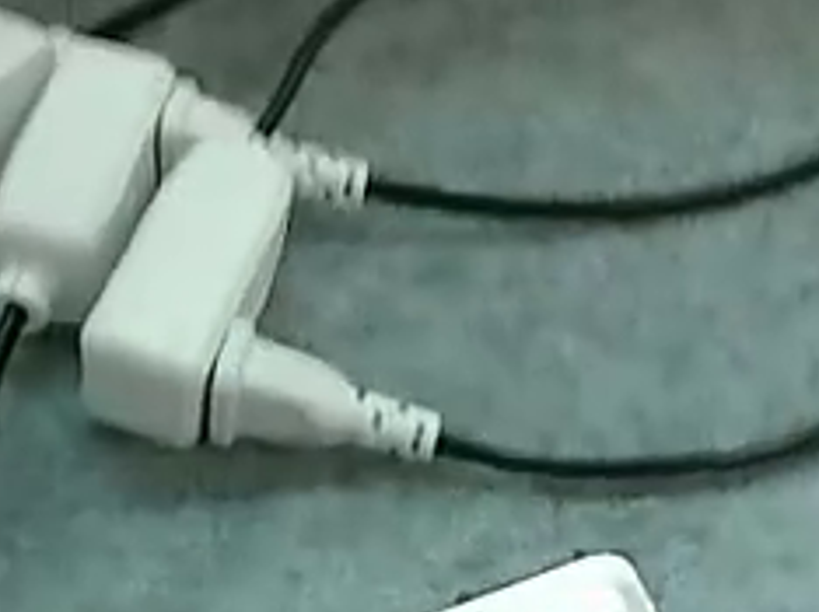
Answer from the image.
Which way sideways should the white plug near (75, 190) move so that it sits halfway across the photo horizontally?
right
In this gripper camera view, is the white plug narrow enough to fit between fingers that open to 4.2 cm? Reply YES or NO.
YES
